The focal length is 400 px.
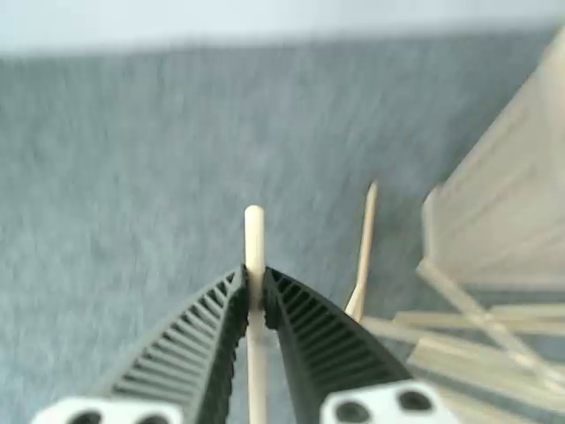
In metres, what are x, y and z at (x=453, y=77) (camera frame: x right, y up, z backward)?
(0.139, 0.110, -0.324)

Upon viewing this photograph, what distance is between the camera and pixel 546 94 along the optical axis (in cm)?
16.9

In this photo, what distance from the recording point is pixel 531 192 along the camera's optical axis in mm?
175

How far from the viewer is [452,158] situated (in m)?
0.31

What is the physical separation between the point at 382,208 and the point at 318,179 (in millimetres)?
53

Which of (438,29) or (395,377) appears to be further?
(438,29)

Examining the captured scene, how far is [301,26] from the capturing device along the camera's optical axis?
341 mm

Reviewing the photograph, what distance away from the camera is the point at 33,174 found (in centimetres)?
31.8

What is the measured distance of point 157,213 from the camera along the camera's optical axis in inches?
11.97

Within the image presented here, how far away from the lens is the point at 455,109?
0.32 m

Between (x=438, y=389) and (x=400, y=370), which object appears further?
(x=438, y=389)

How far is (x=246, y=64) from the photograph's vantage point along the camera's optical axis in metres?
0.34

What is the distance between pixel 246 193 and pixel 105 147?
12.2 cm

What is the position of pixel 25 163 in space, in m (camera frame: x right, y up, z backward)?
(-0.205, 0.040, -0.322)

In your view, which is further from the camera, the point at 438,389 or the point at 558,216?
the point at 438,389

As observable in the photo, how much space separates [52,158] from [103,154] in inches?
1.65

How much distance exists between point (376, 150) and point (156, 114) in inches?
7.07

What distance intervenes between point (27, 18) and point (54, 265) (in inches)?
8.06

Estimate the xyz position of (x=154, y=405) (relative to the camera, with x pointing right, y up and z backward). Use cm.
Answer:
(-2.3, -3.4, -7.2)

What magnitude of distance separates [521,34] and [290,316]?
0.35m

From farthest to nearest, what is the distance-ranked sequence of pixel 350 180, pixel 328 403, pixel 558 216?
pixel 350 180 > pixel 558 216 > pixel 328 403

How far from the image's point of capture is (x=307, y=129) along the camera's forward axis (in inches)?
12.49

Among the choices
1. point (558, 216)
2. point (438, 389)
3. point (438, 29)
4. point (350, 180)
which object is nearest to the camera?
point (558, 216)
